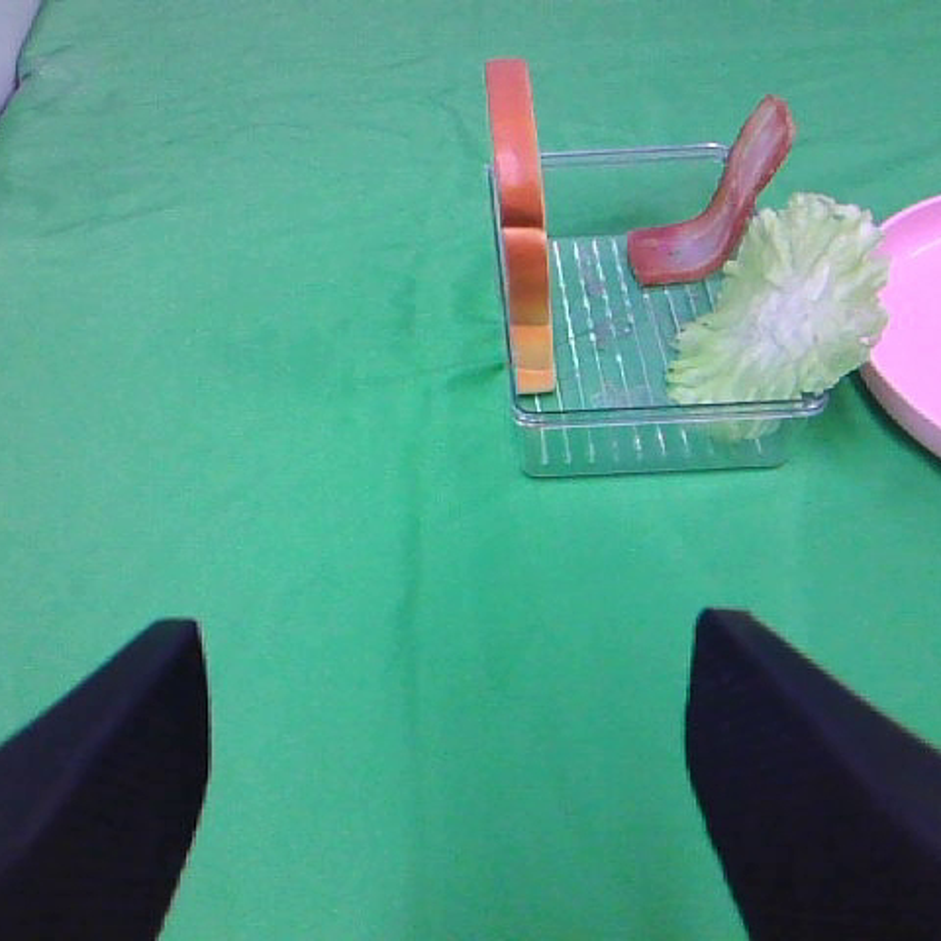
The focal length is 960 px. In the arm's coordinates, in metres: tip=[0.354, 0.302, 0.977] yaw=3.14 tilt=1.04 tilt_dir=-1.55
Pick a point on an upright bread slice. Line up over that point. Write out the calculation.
Upright bread slice: at (518, 216)
Spot straight below the gripper: below the image
Offset right in the image ≈ 0.030 m
Offset up in the image ≈ 0.269 m
Image right, in the arm's axes = (cos(yaw), sin(yaw)) = (cos(3.14), sin(3.14)) = (-1.000, 0.002)
Image up, in the arm's axes = (-sin(yaw), cos(yaw)) = (-0.002, -1.000)
Move = offset right × image right + offset up × image up = 0.030 × (-1.000, 0.002) + 0.269 × (-0.002, -1.000) = (-0.031, -0.269) m
Goal = tip + move = (0.354, 0.302) + (-0.031, -0.269) = (0.323, 0.033) m
Length of the move = √((-0.031)² + (-0.269)²) = 0.271 m
Lined up already (within 0.02 m)? 0.271 ≥ 0.02, so no
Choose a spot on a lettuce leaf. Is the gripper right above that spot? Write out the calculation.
Lettuce leaf: at (792, 306)
Spot straight below the gripper: below the image
Offset right in the image ≈ 0.156 m
Offset up in the image ≈ 0.266 m
Image right, in the arm's axes = (cos(yaw), sin(yaw)) = (cos(3.14), sin(3.14)) = (-1.000, 0.002)
Image up, in the arm's axes = (-sin(yaw), cos(yaw)) = (-0.002, -1.000)
Move = offset right × image right + offset up × image up = 0.156 × (-1.000, 0.002) + 0.266 × (-0.002, -1.000) = (-0.157, -0.266) m
Goal = tip + move = (0.354, 0.302) + (-0.157, -0.266) = (0.197, 0.036) m
Length of the move = √((-0.157)² + (-0.266)²) = 0.309 m
Lined up (within 0.02 m)? 0.309 ≥ 0.02, so no
